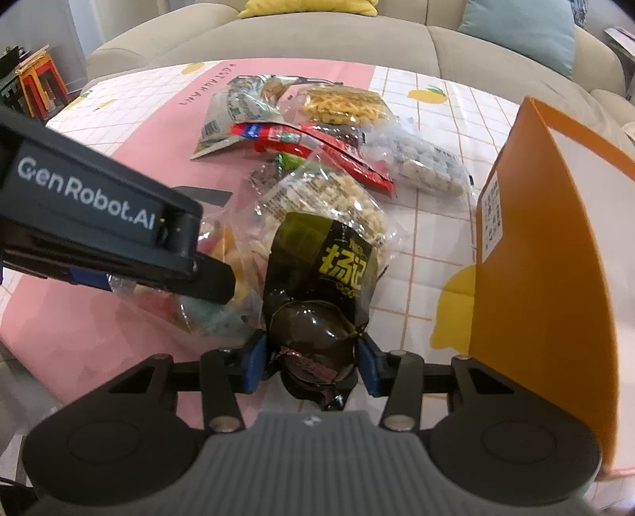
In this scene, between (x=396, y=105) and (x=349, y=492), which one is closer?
(x=349, y=492)

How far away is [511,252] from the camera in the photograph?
0.465 ft

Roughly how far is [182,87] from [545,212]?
0.52 m

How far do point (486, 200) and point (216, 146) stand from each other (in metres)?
0.25

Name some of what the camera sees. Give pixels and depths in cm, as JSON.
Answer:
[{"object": "orange box", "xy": [548, 254], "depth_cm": 10.0}, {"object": "dark pouch", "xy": [318, 294], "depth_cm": 12.8}]

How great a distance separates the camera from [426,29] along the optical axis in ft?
2.18

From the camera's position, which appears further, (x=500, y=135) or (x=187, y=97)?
(x=187, y=97)

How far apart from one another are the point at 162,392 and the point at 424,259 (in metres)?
0.19

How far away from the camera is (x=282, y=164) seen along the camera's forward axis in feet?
0.66

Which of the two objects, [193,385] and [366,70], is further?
[366,70]

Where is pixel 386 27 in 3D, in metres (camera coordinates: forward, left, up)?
(0.581, -0.196, 0.637)

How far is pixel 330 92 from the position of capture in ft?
0.89

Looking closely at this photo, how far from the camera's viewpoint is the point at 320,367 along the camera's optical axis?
0.407ft

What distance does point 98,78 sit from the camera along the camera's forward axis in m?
0.60

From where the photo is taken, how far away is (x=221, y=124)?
0.25 m

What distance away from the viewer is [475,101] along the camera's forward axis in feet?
1.19

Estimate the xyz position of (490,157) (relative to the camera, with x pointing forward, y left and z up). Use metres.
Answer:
(0.276, -0.201, 0.124)

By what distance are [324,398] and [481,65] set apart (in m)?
0.72
